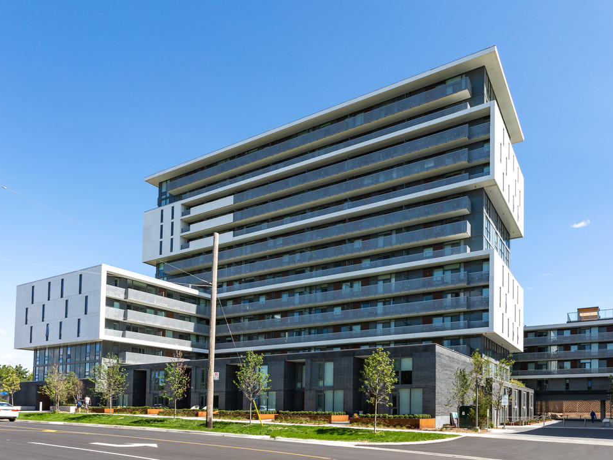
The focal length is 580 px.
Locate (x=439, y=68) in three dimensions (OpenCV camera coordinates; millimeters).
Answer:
(13930, -16862, 60114)

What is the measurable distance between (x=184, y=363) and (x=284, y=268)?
63.3 feet

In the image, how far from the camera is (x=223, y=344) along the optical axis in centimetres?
7742

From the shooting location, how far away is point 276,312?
73616 mm

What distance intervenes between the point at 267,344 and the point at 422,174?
28.2 m

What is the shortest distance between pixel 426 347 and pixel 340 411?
362 inches

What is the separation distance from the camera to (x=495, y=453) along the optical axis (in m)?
24.3

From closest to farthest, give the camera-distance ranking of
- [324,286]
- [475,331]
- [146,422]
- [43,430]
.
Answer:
[43,430], [146,422], [475,331], [324,286]

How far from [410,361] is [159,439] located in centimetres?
2290

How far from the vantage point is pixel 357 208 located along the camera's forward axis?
6588 centimetres

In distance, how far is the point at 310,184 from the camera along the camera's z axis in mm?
71698

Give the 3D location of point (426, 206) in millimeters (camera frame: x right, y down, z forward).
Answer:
(12521, -2504, 60118)

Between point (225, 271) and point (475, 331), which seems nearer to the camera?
point (475, 331)

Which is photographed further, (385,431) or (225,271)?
(225,271)

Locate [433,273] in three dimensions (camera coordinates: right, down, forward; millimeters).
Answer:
(13322, 4571, 60098)

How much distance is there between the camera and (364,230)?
65.0m

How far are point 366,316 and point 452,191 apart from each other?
1640cm

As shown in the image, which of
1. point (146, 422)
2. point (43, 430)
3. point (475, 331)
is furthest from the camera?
point (475, 331)

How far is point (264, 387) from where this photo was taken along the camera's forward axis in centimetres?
4528

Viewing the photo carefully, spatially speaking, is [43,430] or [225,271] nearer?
[43,430]

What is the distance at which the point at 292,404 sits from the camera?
5108cm

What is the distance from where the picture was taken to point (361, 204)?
218ft

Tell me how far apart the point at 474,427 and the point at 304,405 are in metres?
14.6
